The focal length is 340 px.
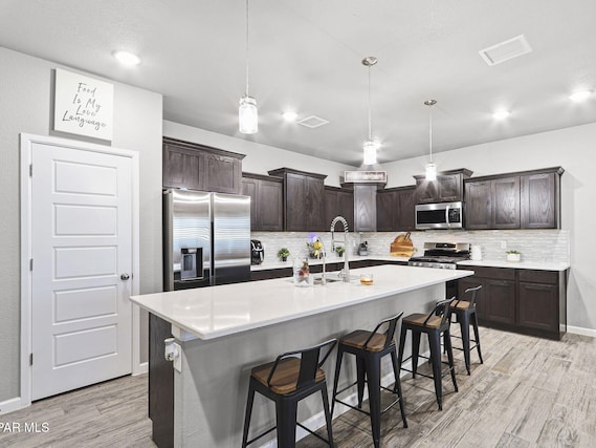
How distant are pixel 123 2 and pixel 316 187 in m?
4.02

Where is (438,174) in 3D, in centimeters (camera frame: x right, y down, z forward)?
(233, -81, 546)

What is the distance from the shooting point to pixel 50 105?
295cm

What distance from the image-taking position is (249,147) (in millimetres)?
5391

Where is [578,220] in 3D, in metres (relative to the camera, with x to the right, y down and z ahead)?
(3.82, -0.04, 4.41)

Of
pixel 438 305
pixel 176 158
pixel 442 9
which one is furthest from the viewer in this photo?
pixel 176 158

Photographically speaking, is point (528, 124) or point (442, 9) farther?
point (528, 124)

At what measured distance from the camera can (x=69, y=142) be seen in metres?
3.03

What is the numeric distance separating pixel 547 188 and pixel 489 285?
5.05 ft

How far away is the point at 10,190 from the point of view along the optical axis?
2777mm

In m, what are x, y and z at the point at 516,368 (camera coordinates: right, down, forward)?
(2.23, 1.47, 3.32)

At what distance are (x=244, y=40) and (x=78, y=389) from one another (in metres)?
3.29

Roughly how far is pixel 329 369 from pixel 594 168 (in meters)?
4.50

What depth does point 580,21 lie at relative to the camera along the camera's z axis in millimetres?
2267

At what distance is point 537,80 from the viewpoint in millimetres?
3125

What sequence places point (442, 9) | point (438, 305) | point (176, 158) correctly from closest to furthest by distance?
point (442, 9) → point (438, 305) → point (176, 158)

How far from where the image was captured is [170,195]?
3.55 meters

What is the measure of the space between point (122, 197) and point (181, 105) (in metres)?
1.30

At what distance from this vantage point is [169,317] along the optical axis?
1706 millimetres

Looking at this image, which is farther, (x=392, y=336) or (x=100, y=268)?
(x=100, y=268)

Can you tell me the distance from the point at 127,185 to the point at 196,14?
1.74 meters

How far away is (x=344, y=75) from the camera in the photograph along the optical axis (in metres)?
3.10
